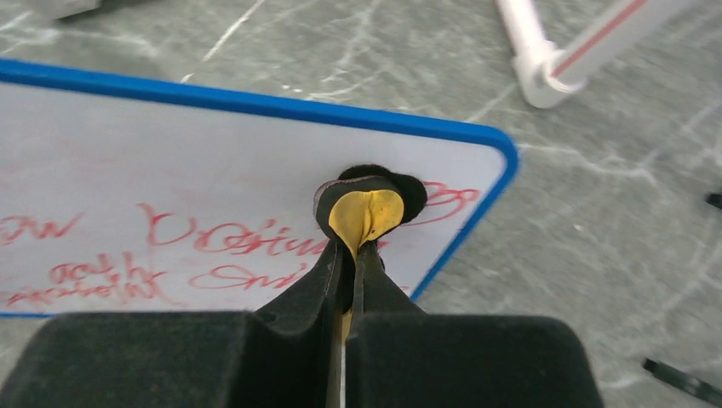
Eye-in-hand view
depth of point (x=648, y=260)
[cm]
About 30.9 cm
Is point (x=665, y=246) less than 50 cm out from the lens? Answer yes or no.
Yes
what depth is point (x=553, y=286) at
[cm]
About 30.5 cm
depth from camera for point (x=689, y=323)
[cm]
About 30.5 cm
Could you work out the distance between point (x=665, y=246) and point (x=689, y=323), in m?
About 0.066 m
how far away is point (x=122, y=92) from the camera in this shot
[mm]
About 123 mm
